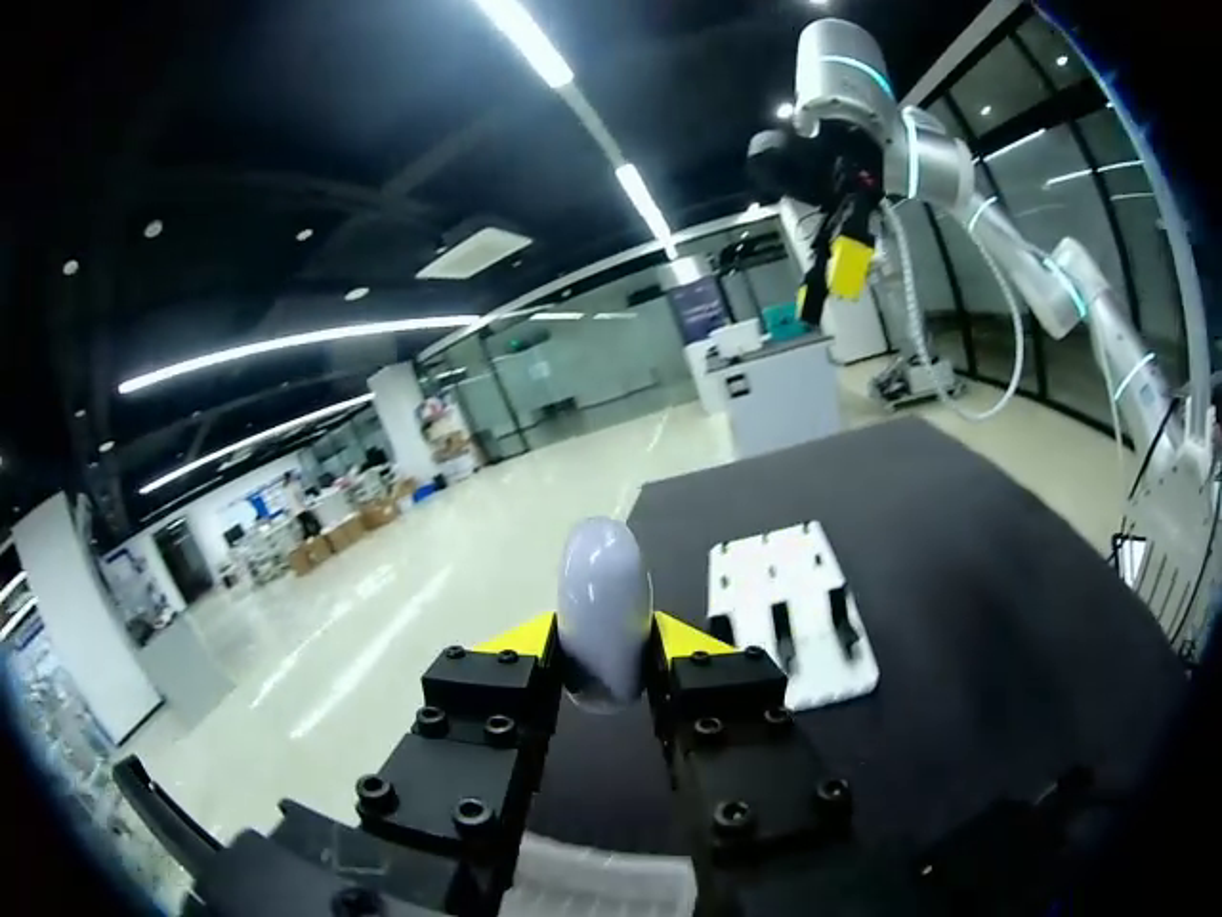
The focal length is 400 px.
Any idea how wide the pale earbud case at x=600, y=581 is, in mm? Maybe 25mm.
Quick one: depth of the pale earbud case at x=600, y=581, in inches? I'd estimate 4.0in.
